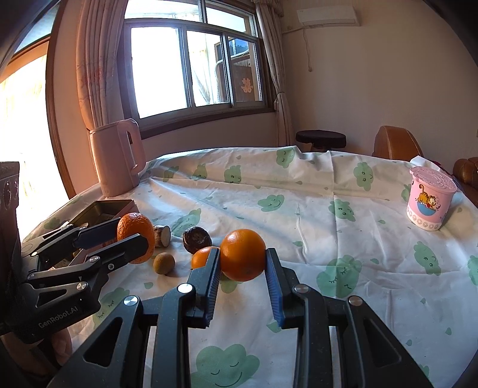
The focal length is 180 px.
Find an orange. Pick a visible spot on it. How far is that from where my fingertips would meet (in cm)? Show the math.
Where the fingertips would meet: pixel (242, 256), depth ≈ 12.9 cm
Orange: pixel (243, 248), depth ≈ 11.0 cm
Ahead = object depth - fingertip depth = 11.0 - 12.9 = -1.9 cm
Right of the fingertips ≈ 0.0 cm
Down from the fingertips ≈ -1.0 cm
Straight-line distance = √(ahead² + right² + down²) = √((-1.9)² + 0.0² + (-1.0)²) = 2.1 cm
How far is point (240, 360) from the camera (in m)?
0.110
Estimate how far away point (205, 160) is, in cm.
45.2
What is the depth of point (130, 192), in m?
0.459
